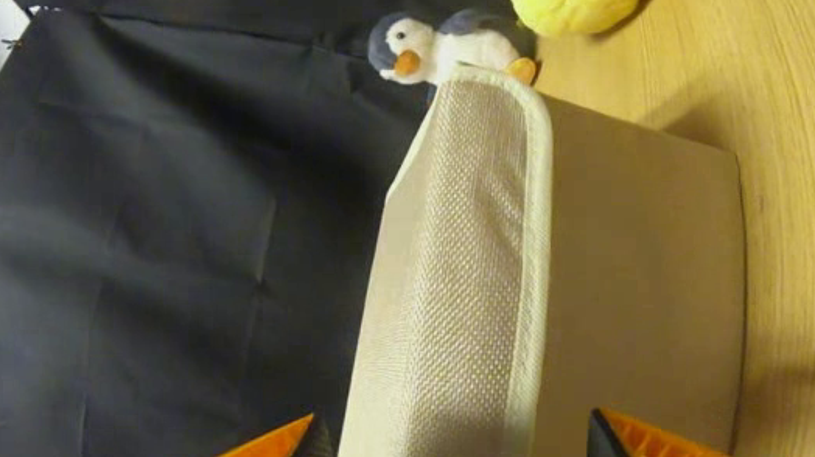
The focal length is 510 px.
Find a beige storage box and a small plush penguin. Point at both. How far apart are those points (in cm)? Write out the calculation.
Beige storage box: at (481, 376), depth ≈ 15.4 cm
Small plush penguin: at (412, 50), depth ≈ 58.3 cm
Offset in the image plane ≈ 28.9 cm
Depth offset = 58.3 - 15.4 = 42.9 cm
Straight-line distance = √(offset in the image plane² + depth offset²) = √(28.9² + 42.9²) = 51.7 cm
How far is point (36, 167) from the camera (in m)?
0.907
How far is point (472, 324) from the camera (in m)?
0.160
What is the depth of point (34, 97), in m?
0.935
